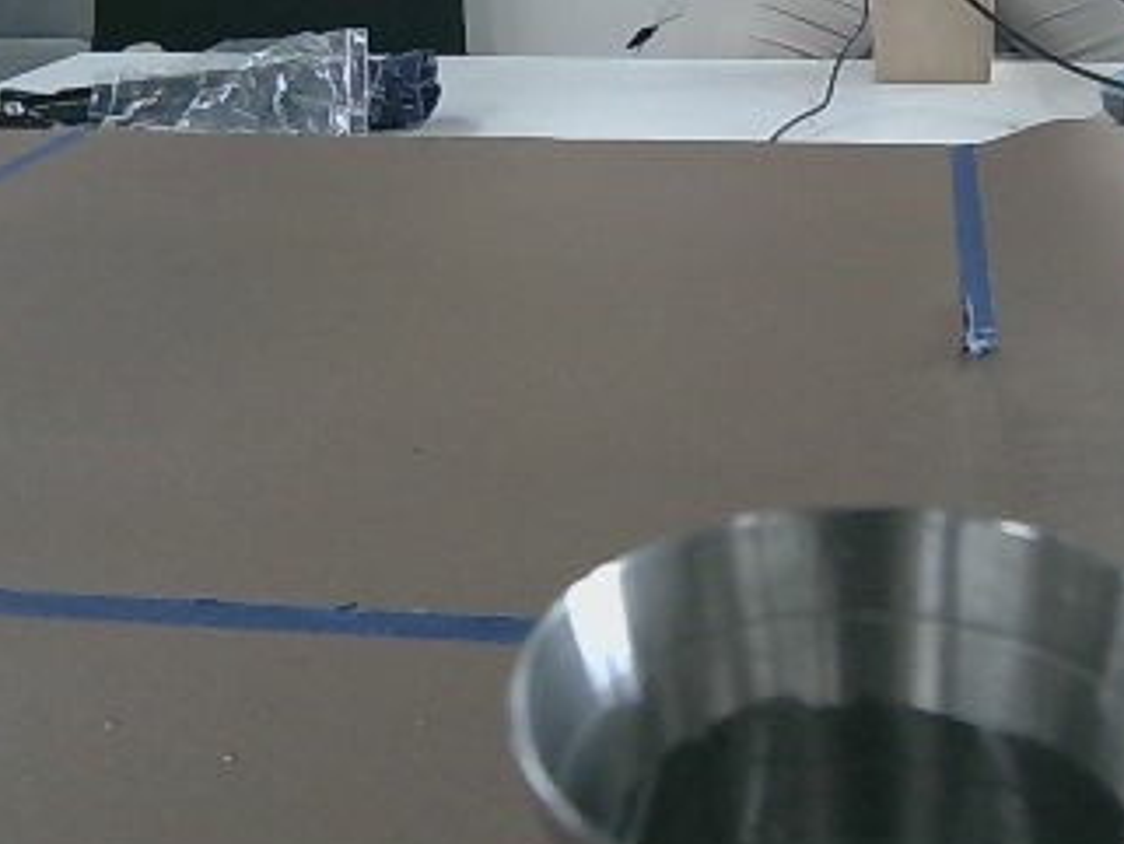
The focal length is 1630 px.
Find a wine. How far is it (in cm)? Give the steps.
Position in the image: (884, 803)
Edge pixels: (628, 805), (1118, 805)
Span in the image = 1118 - 628 = 490 px
Physical span ≈ 3.6 cm
Depth = focal length × physical span / span in the image = 1630 × 3.6 / 490 = 12.0 cm
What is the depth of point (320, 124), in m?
1.030
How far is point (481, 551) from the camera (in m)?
0.364
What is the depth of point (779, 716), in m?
0.126
